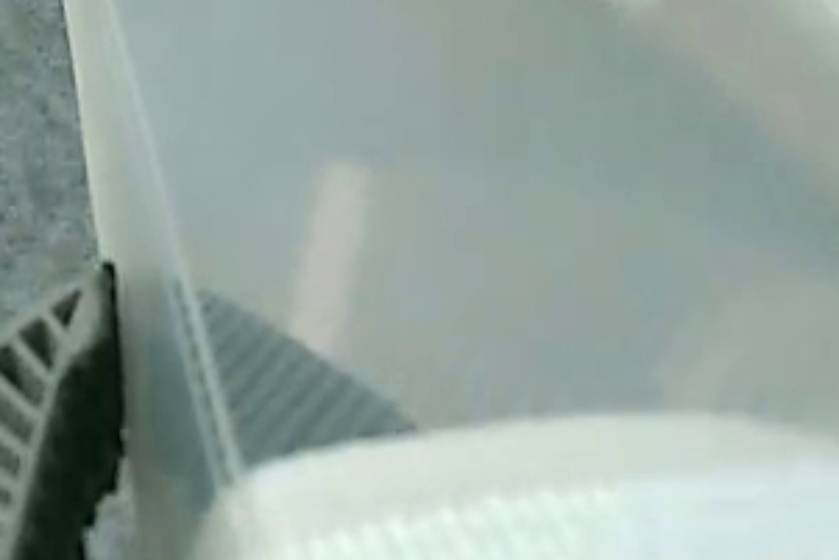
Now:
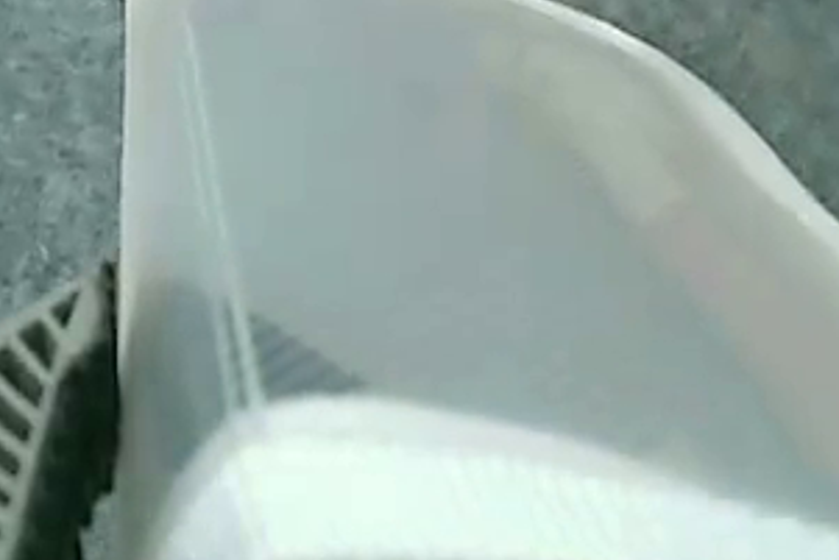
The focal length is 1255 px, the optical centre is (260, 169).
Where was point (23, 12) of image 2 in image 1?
out of view
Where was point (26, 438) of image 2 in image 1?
on the gripper
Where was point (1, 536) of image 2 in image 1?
on the gripper
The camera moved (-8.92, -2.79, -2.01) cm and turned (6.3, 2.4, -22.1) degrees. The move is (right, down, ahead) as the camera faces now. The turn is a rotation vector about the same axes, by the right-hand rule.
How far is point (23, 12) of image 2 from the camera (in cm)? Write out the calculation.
In image 1: out of view, so can't triangulate
Depth by eye ≈ 27.5 cm
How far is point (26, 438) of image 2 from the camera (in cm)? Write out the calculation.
In image 1: it moves with the camera, so can't triangulate
Depth by eye ≈ 11.0 cm
